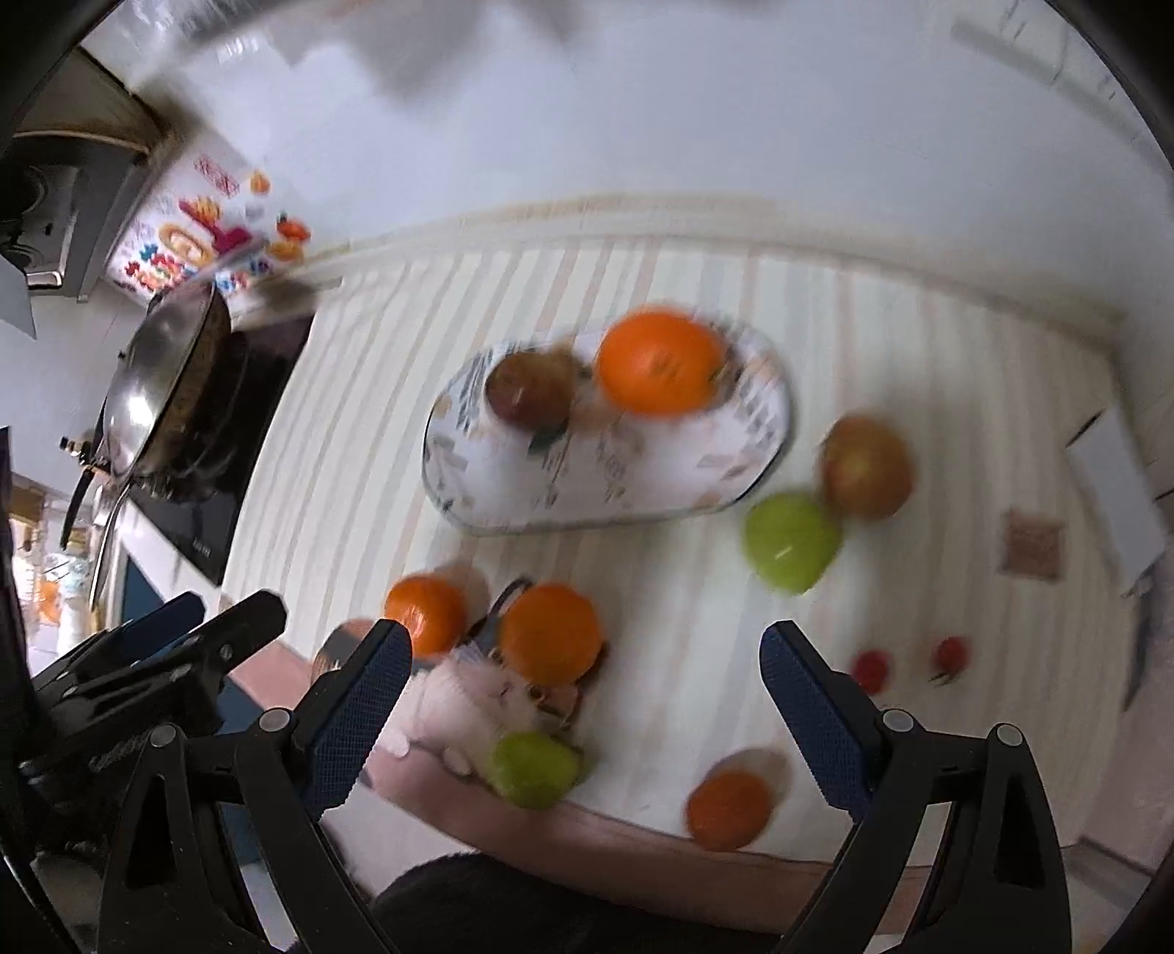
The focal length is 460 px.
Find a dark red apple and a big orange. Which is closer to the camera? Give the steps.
Dark red apple: at (529, 386), depth: about 29.8 cm
Big orange: at (661, 362), depth: about 25.9 cm
Depths: 25.9 < 29.8
Answer: big orange
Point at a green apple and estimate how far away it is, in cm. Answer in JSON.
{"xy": [793, 543], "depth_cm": 23.7}
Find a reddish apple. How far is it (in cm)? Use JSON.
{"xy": [867, 466], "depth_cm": 22.4}
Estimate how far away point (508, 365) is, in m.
0.305
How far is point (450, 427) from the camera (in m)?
0.365
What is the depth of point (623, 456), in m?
0.324
